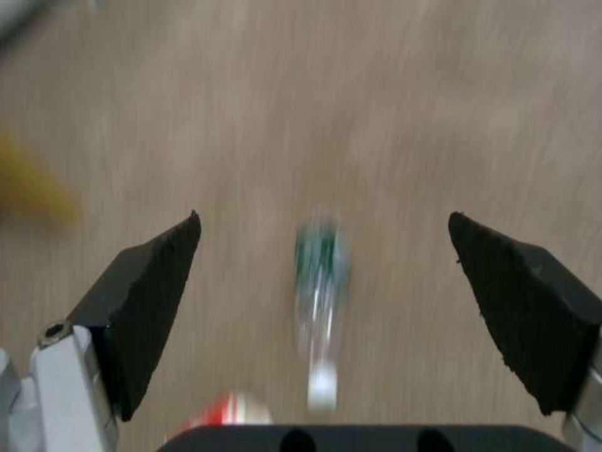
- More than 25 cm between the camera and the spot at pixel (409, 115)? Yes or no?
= Yes
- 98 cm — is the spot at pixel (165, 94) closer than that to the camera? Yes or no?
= Yes
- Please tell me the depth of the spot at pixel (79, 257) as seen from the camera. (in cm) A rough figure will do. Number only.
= 52
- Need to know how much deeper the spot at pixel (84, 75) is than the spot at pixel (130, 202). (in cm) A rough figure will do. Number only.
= 24
